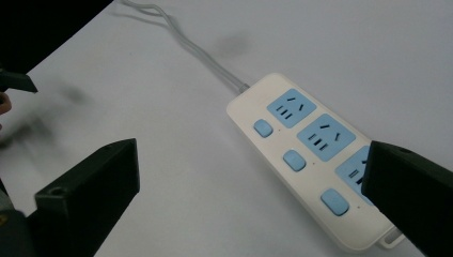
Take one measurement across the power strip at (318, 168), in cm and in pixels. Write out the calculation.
Actual size ≈ 7.0 cm
Endpoints: (291, 192), (360, 134)
Size in the image = √((360 − 291)² + (192 − 134)²) = 90 px
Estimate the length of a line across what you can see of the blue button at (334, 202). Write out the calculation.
Actual size ≈ 1.2 cm
Endpoints: (329, 207), (342, 196)
Size in the image = √((342 − 329)² + (207 − 196)²) = 17 px
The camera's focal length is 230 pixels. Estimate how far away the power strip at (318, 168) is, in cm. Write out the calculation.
Depth = focal length × actual size / size in the image = 230 × 7.0 / 90 = 17.9 cm
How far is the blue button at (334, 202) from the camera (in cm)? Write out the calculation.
Depth = focal length × actual size / size in the image = 230 × 1.2 / 17 = 16.2 cm
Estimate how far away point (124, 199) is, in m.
0.080
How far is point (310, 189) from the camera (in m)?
0.172
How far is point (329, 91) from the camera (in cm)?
24.1
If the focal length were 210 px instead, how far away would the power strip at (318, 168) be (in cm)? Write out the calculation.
Depth = focal length × actual size / size in the image = 210 × 7.0 / 90 = 16.3 cm
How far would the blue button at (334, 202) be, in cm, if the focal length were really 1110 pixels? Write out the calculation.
Depth = focal length × actual size / size in the image = 1110 × 1.2 / 17 = 78.4 cm
